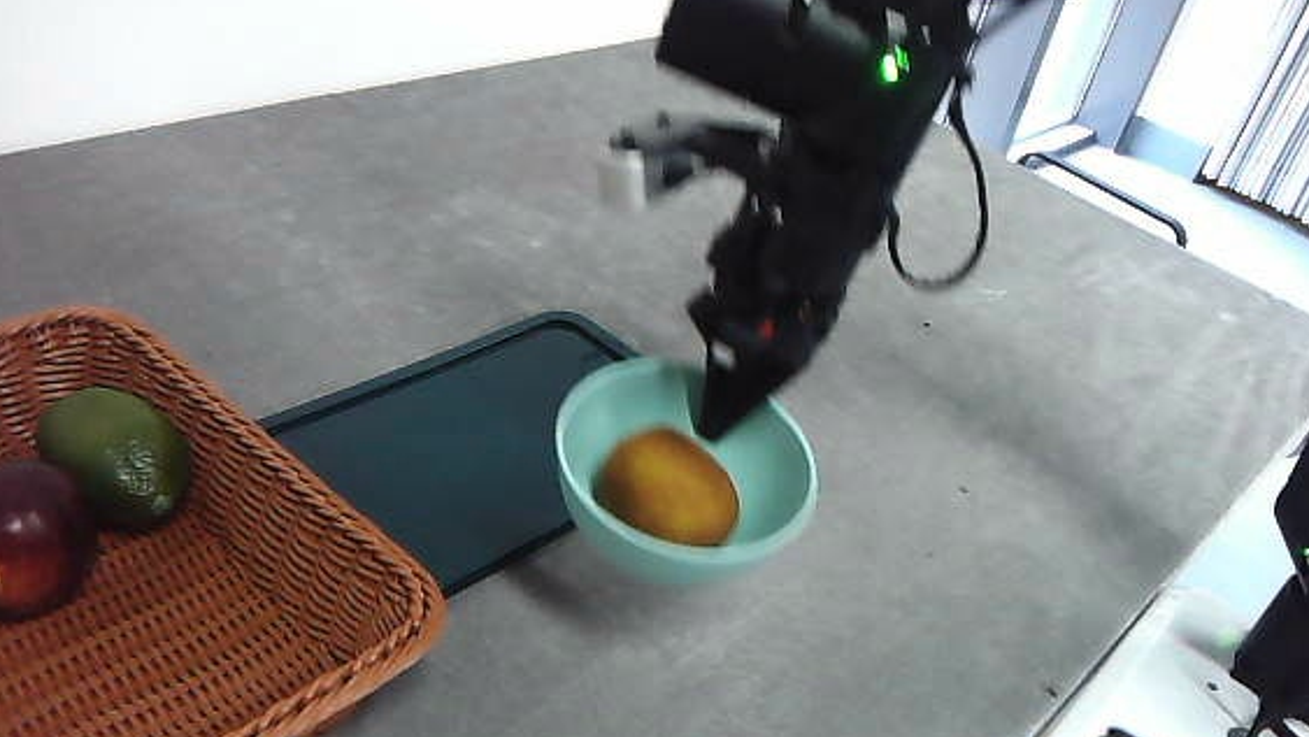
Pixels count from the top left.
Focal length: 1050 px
Can u tell how long the green fruit @ <112, 454> is
In inches, please. Use a full sentence.

End to end, the green fruit @ <112, 454> spans about 2.9 inches.

I'd like the distance from the camera to the orange-brown fruit @ <668, 489>. In inches, please. Use a full sentence.

From the viewpoint of this photo, the orange-brown fruit @ <668, 489> is 20.3 inches away.

How wide does the hand have to open to take the green fruit @ <112, 454> (inches)? Use a full sentence.

The green fruit @ <112, 454> is approximately 2.0 inches in width.

How far is the flat black tray @ <449, 440> from me, looking through this camera (inches)? Use a full sentence.

The distance between the camera and the flat black tray @ <449, 440> comes out to 24.3 inches.

